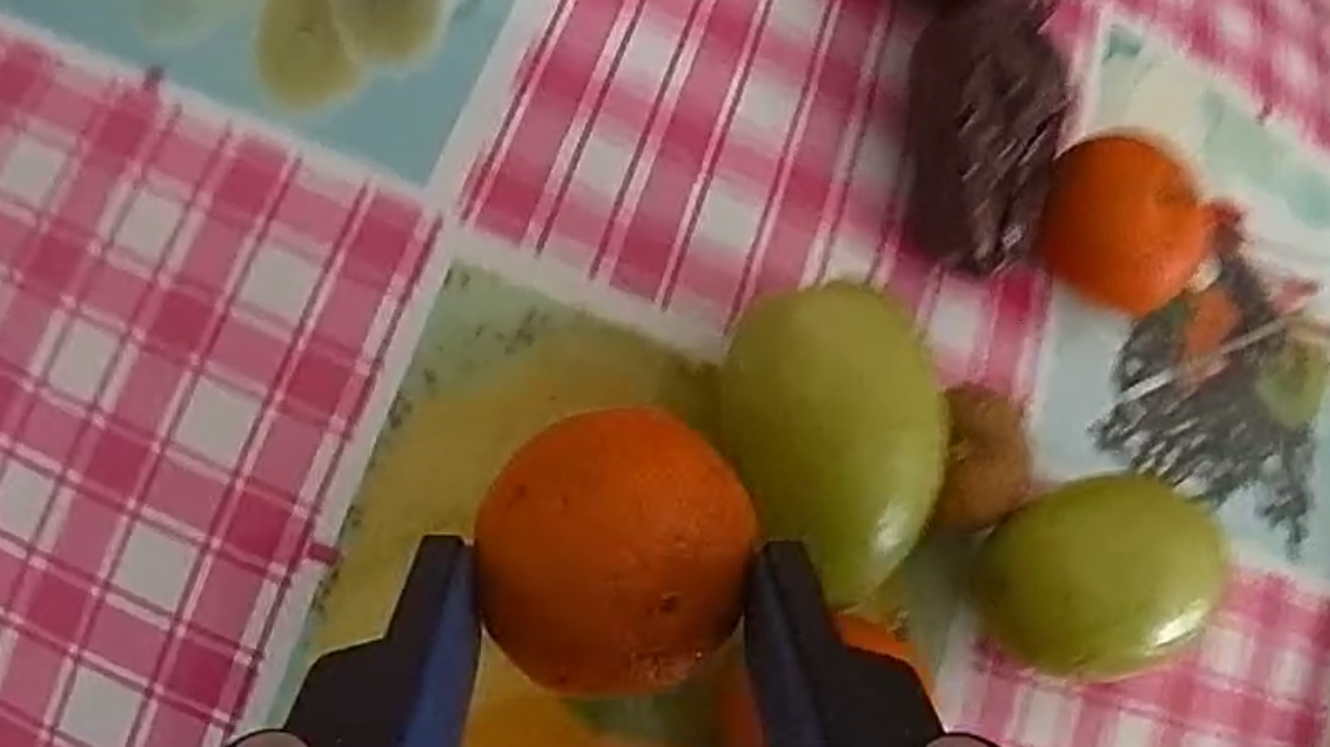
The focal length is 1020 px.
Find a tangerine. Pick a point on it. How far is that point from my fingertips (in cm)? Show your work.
Where the fingertips would meet: pixel (598, 561), depth ≈ 13.1 cm
Tangerine: pixel (615, 539), depth ≈ 11.2 cm
Ahead = object depth - fingertip depth = 11.2 - 13.1 = -1.9 cm
Right of the fingertips ≈ 0.2 cm
Down from the fingertips ≈ -0.8 cm
Distance = sqrt(ahead^2 + right^2 + down^2) = sqrt((-1.9)^2 + 0.2^2 + (-0.8)^2) = 2.1 cm
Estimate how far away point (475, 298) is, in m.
0.178
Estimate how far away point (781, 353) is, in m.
0.158
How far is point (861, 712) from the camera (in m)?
0.086
